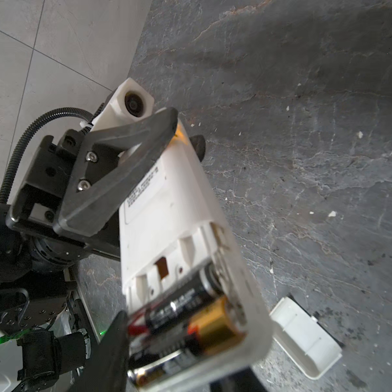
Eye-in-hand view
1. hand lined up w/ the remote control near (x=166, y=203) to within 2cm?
No.
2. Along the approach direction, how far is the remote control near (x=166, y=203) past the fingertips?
0.7in.
